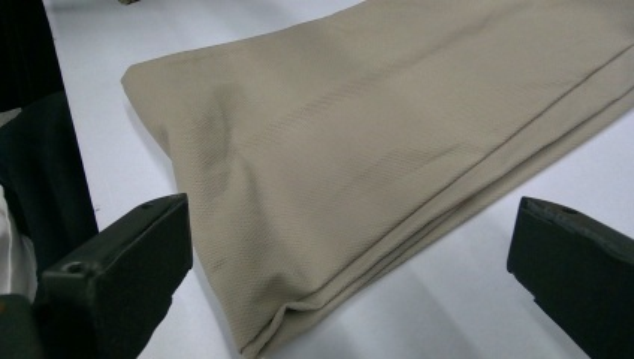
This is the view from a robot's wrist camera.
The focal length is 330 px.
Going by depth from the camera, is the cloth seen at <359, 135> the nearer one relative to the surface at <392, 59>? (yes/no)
yes
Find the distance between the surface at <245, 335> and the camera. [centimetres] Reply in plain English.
From the lens, the surface at <245, 335> is about 11 cm away.
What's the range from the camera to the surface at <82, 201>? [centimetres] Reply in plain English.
The surface at <82, 201> has a depth from the camera of 23 cm.
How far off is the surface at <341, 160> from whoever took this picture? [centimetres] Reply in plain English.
The surface at <341, 160> sits 16 cm from the camera.
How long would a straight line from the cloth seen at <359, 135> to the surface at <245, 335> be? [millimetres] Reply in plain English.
Measured point to point, the cloth seen at <359, 135> and the surface at <245, 335> are 105 mm apart.
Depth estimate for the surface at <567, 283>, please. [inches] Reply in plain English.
From the lens, the surface at <567, 283> is about 3 in away.
